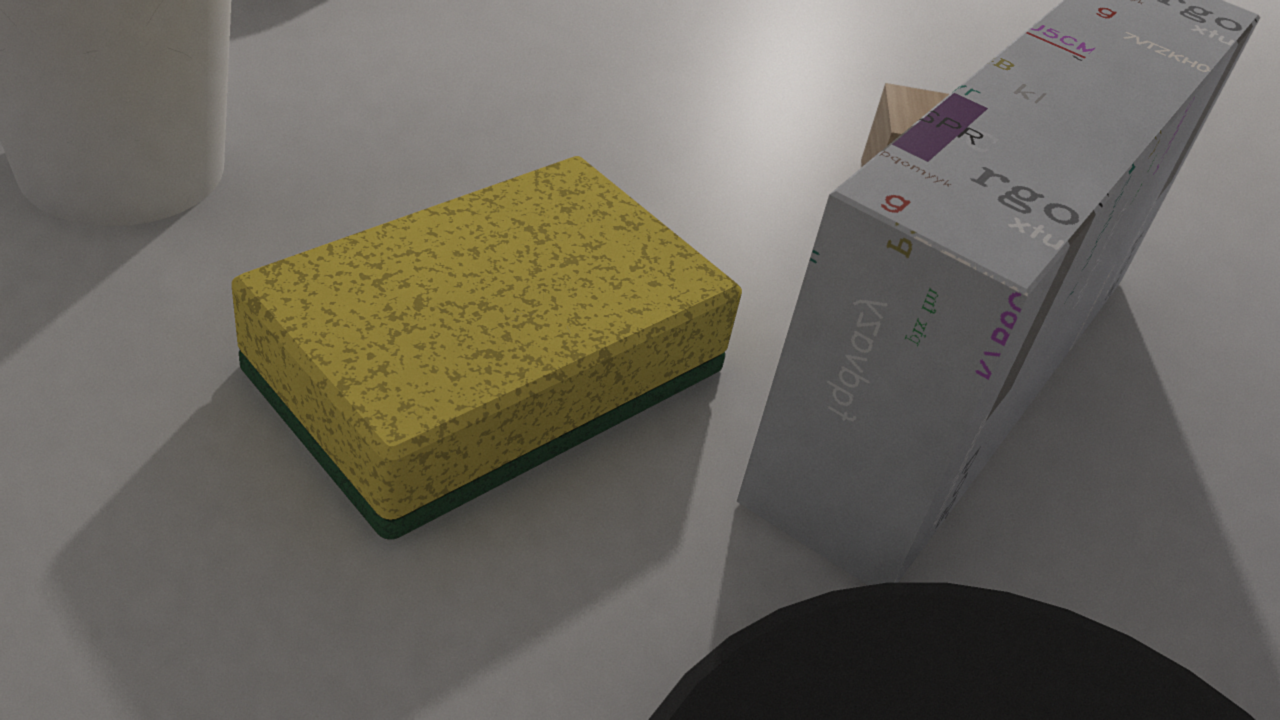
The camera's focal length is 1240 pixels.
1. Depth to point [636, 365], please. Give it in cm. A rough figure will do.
~30 centimeters
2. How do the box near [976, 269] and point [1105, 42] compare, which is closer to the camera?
the box near [976, 269]
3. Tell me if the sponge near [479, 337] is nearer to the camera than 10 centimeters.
nope
